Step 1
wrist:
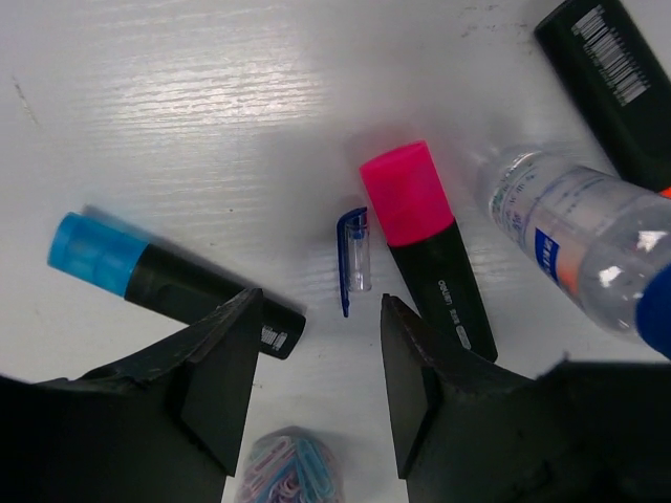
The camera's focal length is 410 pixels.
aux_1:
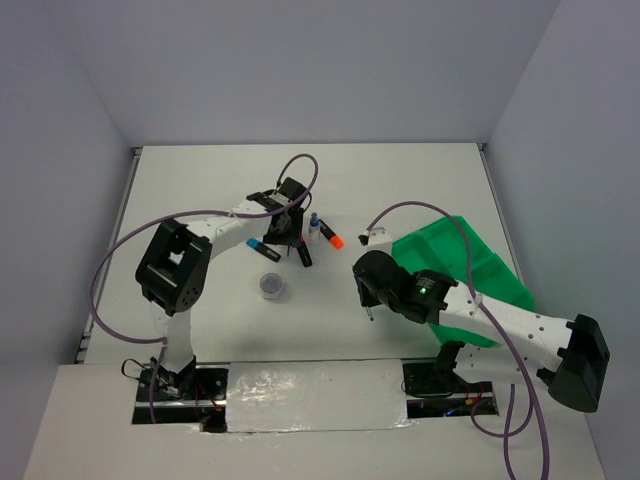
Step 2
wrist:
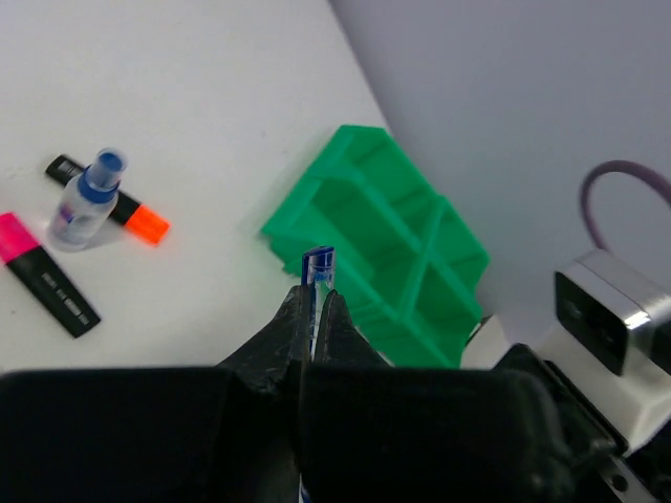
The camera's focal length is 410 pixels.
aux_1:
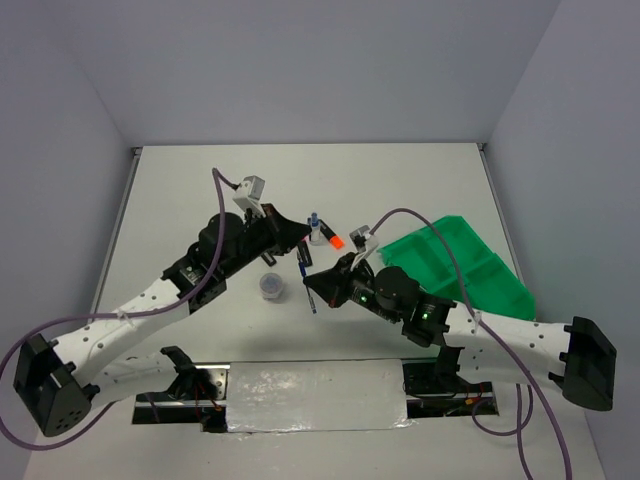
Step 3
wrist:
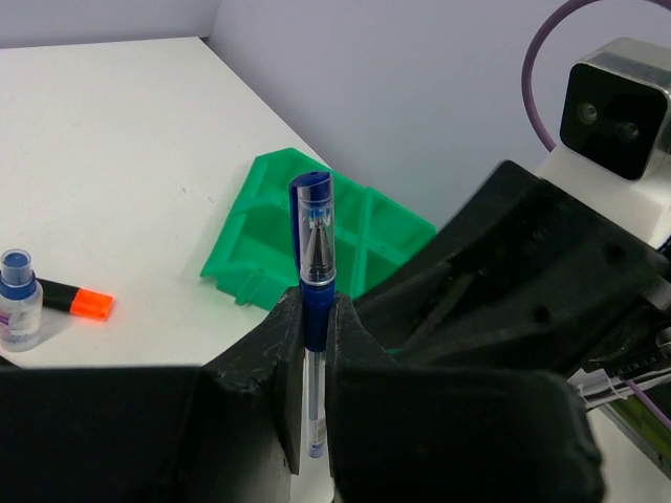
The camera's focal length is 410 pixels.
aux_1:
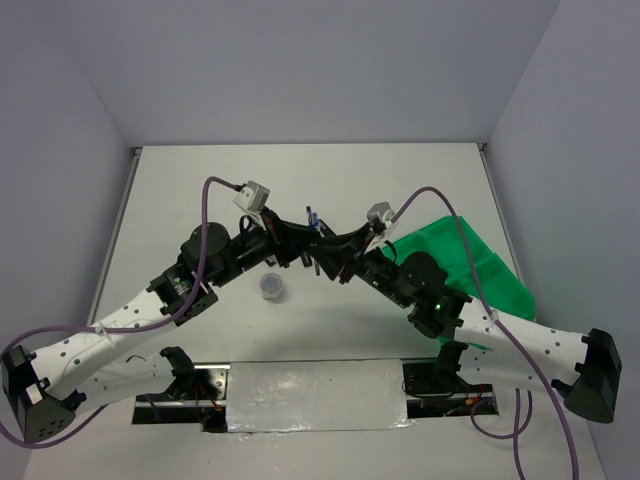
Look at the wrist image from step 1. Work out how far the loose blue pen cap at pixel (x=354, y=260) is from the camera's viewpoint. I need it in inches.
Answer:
6.9 inches or so.
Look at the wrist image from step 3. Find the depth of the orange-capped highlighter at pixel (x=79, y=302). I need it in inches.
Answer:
Roughly 15.7 inches from the viewpoint.
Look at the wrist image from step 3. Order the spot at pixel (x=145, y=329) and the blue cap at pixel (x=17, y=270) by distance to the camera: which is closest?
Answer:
It looks like the blue cap at pixel (x=17, y=270) is nearer.
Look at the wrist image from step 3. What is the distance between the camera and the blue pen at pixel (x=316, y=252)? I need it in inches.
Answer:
That's 4.6 inches.
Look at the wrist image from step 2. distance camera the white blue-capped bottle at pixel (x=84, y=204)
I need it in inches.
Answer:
10.7 inches.
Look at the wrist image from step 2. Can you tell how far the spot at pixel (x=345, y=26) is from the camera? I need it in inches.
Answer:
30.4 inches.
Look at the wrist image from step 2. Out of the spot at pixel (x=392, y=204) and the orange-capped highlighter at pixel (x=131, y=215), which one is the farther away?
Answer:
the spot at pixel (x=392, y=204)
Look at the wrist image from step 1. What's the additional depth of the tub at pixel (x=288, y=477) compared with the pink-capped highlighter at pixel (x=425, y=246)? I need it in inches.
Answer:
Around 1.5 inches deeper.
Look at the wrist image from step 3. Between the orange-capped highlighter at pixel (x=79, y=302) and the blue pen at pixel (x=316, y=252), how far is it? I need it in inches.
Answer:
approx 14.8 inches
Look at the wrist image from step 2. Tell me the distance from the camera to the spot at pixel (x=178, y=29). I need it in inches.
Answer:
Its depth is about 19.1 inches.
